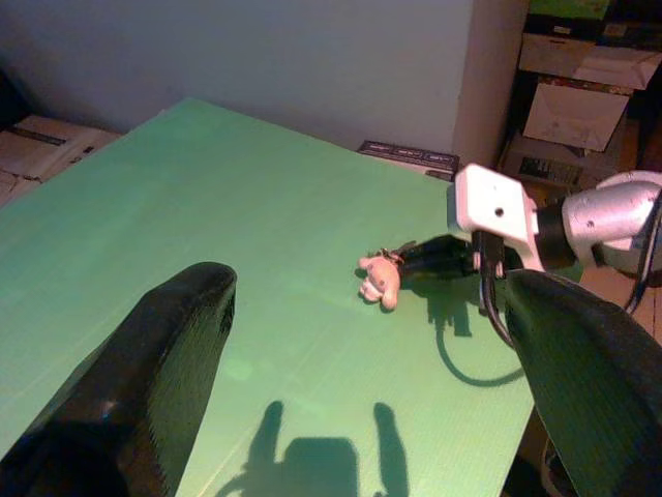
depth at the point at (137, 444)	5.8 cm
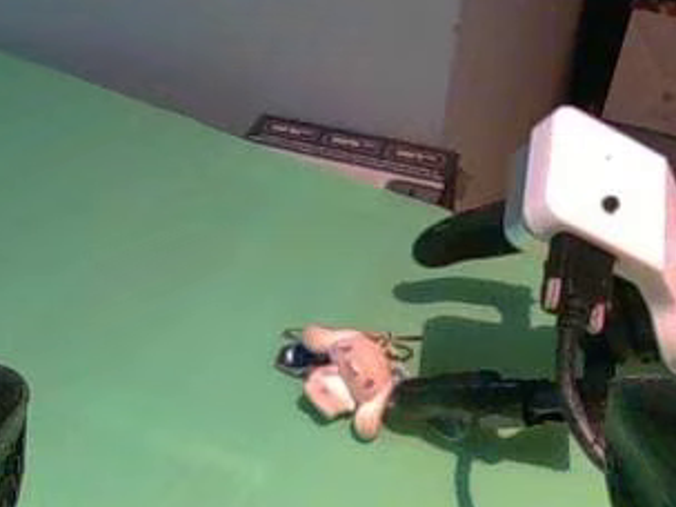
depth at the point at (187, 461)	37.5 cm
